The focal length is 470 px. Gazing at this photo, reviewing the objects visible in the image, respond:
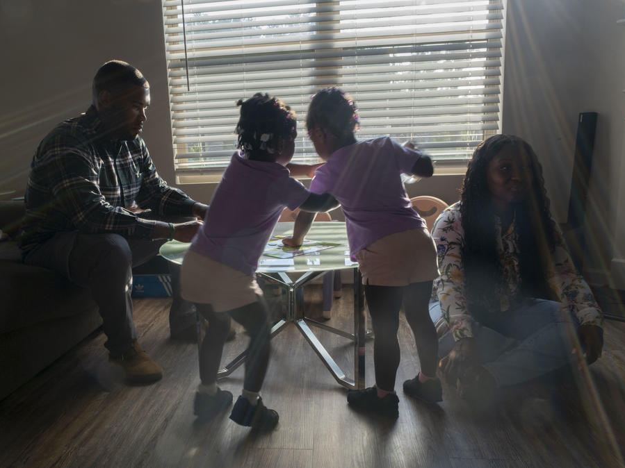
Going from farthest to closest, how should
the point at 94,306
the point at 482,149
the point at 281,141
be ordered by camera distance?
the point at 94,306 > the point at 482,149 > the point at 281,141

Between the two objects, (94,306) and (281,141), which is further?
(94,306)

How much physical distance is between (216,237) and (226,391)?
2.02 feet

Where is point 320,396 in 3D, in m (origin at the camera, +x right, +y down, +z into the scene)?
(0.03, 0.59, 1.69)

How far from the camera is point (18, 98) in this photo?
3164 mm

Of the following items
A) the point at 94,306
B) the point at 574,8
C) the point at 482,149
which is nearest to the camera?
the point at 482,149

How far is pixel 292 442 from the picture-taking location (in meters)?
1.41

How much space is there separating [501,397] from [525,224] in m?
0.64

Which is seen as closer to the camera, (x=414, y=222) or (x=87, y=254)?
(x=414, y=222)

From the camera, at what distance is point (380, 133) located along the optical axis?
3.09 meters

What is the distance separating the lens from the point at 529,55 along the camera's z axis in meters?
2.86

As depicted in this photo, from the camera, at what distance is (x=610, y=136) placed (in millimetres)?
2873

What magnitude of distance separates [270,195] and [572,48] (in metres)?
2.51

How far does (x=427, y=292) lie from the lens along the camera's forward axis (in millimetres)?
1507

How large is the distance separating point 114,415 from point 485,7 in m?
2.99

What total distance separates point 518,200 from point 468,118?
4.68 ft

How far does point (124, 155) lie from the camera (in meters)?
2.04

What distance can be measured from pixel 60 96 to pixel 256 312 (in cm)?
257

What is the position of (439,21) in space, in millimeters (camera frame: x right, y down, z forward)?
(786, -1320, 2907)

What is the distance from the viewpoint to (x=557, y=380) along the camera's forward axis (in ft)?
5.81

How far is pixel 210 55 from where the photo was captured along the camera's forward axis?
123 inches

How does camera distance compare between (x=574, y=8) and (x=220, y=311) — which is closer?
(x=220, y=311)

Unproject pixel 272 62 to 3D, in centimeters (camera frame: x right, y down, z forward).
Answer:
(-26, -114, 309)
